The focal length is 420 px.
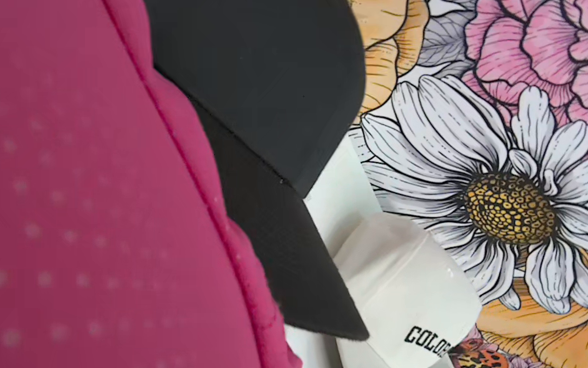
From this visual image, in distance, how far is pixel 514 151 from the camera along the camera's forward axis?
0.42 metres

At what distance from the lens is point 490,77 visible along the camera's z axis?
386 millimetres

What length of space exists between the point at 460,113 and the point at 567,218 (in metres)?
0.16

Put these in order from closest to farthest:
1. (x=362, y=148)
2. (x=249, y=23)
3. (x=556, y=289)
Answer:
1. (x=249, y=23)
2. (x=362, y=148)
3. (x=556, y=289)

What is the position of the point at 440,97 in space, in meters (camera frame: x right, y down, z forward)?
(0.135, -0.074, 0.412)

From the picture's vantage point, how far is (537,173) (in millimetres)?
430

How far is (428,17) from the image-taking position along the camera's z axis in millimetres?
371

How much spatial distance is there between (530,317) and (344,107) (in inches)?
18.12

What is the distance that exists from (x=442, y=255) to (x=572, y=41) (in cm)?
18.3

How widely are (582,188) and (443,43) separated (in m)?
0.19

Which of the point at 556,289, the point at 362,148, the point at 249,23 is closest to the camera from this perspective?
the point at 249,23

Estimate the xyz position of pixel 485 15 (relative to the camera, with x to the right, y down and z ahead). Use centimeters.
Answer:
(15.1, -12.5, 35.6)

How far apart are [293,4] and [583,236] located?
0.41 metres

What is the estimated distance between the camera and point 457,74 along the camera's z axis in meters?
0.39

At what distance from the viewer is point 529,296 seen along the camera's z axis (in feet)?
1.76

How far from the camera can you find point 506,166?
0.43m

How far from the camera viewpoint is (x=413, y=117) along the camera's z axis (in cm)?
43.3

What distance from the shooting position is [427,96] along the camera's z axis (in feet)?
1.36

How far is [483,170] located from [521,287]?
0.18 m

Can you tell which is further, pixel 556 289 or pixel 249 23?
pixel 556 289

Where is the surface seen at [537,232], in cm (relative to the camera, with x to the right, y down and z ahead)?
(26.1, 5.1, 47.4)
